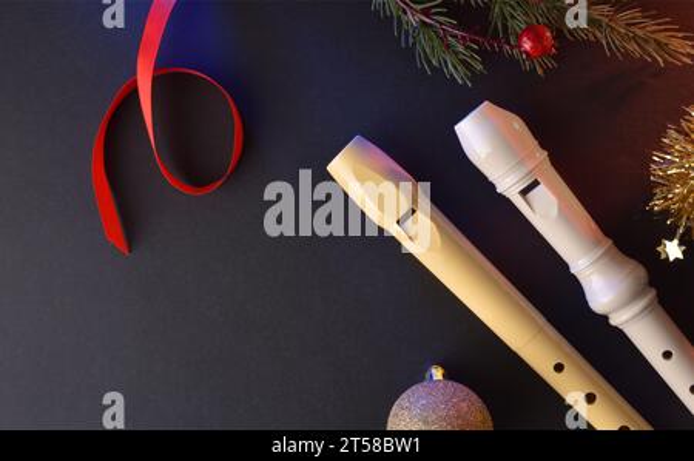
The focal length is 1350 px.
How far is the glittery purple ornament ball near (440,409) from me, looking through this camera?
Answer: ~0.770m
